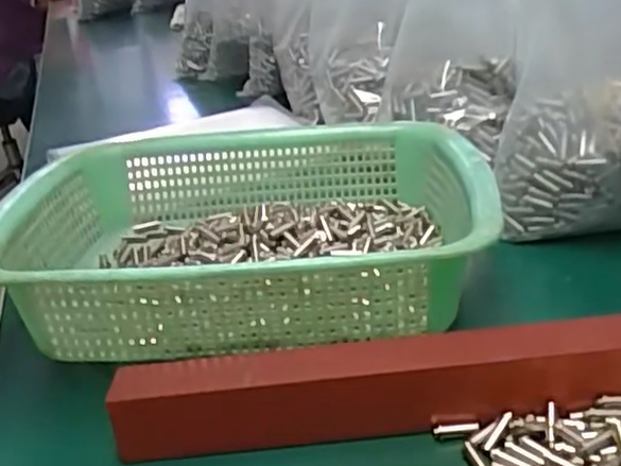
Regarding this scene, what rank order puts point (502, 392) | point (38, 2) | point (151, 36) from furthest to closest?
point (38, 2) > point (151, 36) > point (502, 392)

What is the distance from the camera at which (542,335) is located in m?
0.338

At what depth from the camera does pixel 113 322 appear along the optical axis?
0.388 meters

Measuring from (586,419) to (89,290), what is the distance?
0.250 metres

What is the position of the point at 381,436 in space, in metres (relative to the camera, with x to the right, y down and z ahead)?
(0.034, 0.098, 0.350)

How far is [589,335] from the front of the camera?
33.5 centimetres

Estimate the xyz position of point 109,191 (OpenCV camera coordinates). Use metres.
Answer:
(-0.150, -0.031, 0.538)

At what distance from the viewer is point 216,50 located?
98.0cm

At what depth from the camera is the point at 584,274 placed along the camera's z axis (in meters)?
0.498

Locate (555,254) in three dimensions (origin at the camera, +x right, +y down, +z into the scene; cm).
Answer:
(17.2, 1.5, 50.1)

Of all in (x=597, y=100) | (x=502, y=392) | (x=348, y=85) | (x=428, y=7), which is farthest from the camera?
(x=348, y=85)

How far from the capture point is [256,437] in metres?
0.350

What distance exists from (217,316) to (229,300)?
1.4cm

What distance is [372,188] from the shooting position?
0.552 meters

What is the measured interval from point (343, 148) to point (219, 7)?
0.539 meters

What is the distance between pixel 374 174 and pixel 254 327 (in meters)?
0.199

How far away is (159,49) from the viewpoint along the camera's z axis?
5.203 feet

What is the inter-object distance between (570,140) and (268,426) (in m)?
0.267

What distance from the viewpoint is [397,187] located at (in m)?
0.545

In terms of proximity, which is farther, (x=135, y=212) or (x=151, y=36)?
(x=151, y=36)

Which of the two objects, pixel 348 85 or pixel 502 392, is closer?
pixel 502 392

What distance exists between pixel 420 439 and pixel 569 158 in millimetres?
218
